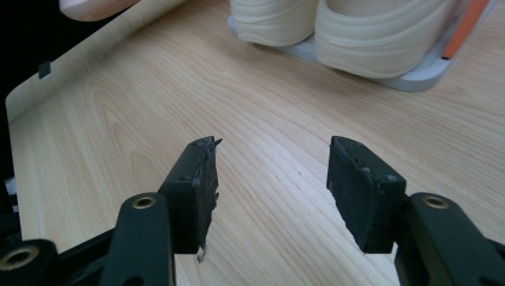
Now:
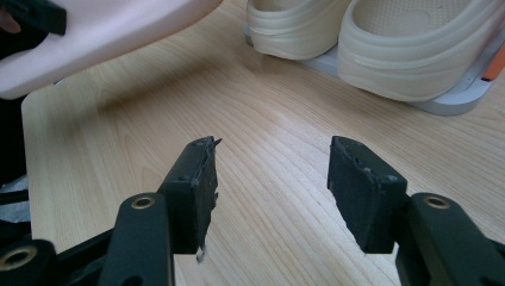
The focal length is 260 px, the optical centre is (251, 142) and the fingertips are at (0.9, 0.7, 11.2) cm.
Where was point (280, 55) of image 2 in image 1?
[262, 42]
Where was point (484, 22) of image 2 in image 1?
[440, 3]
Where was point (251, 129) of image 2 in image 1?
[237, 111]
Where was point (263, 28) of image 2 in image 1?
[246, 15]
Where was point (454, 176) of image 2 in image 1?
[419, 143]
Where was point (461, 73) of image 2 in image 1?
[423, 52]
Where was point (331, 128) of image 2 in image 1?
[311, 107]
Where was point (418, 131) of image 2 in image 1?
[388, 106]
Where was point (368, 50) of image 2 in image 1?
[340, 30]
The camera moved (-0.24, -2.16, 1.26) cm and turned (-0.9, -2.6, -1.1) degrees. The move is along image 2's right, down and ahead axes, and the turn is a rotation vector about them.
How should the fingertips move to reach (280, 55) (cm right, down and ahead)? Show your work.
Match in image 1: (262, 42)
Lens distortion: small
With the camera's turn undone = (262, 42) rotated by (0.9, 2.6, 1.1) degrees = (276, 37)
Parallax in y = 37 - 55 = -18 px
Pixels from centre = 37 - 142 = -105 px
Depth = (focal length × move down - pixels from centre × move ahead) / parallax = (260 × (-2.16) - (-105) × 1.26) / (-18) = (-561.6 - (-132.3)) / (-18) = -429.3 / (-18) = 23.9 cm
Right of the camera = (x - centre x) × depth / focal length = (280 - 251) × 23.9 / 260 = 2.7 cm
Down from the camera = (y - centre y) × depth / focal length = (55 - 142) × 23.9 / 260 = -8.0 cm
Offset = (right, down, depth) - fingertips = (2.7, -8.0, 23.9) - (0.9, 0.7, 11.2) = (1.8, -8.7, 12.7) cm
Would closing now pinch that exact spot? no
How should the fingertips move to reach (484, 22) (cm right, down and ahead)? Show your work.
Match in image 1: (440, 3)
Lens distortion: small
With the camera's turn undone = (440, 3) rotated by (0.9, 2.6, 1.1) degrees = (463, -3)
Parallax in y = -3 - 22 = -25 px
Pixels from centre = -3 - 142 = -145 px
Depth = (focal length × move down - pixels from centre × move ahead) / parallax = (260 × (-2.16) - (-145) × 1.26) / (-25) = (-561.6 - (-182.7)) / (-25) = -378.9 / (-25) = 15.2 cm
Right of the camera = (x - centre x) × depth / focal length = (484 - 251) × 15.2 / 260 = 13.6 cm
Down from the camera = (y - centre y) × depth / focal length = (22 - 142) × 15.2 / 260 = -7.0 cm
Offset = (right, down, depth) - fingertips = (13.6, -7.0, 15.2) - (0.9, 0.7, 11.2) = (12.7, -7.7, 4.0) cm
Would closing now pinch that exact spot? no
